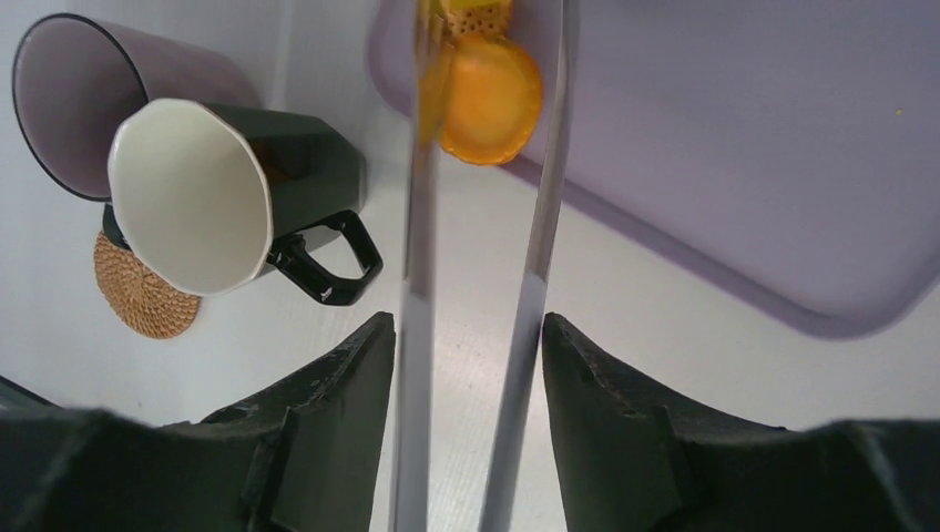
[request] In cm, how far is the mauve mug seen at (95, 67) from the fingertips along x, y and z, given camera axes x right, y up, z backward? Positive values mean it lies in that axis's positive direction from the fingertips.
[reply] (-21.1, 12.9, -11.6)
